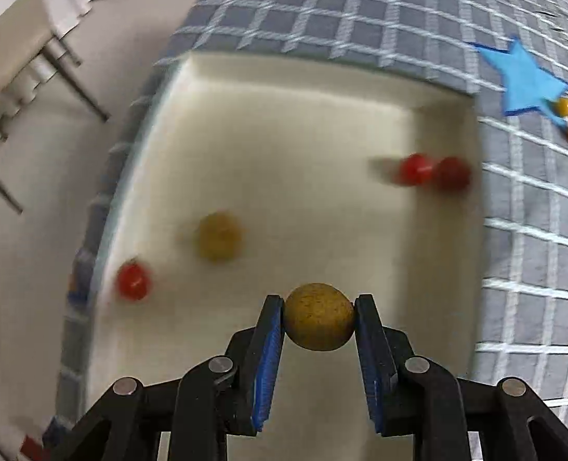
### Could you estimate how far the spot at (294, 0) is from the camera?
24.7 cm

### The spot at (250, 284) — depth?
18.2 cm

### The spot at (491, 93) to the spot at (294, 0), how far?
20.1 cm

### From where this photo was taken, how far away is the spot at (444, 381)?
6.1 cm

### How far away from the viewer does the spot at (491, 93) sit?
21.1 cm

